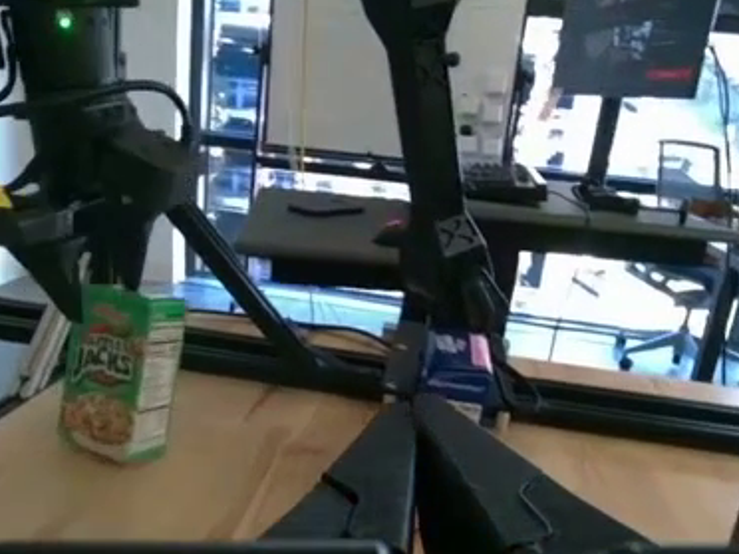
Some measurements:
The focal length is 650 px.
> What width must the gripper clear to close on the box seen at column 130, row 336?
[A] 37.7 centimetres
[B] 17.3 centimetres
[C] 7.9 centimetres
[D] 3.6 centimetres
C
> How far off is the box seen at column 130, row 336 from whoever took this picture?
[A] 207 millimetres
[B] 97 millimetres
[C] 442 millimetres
C
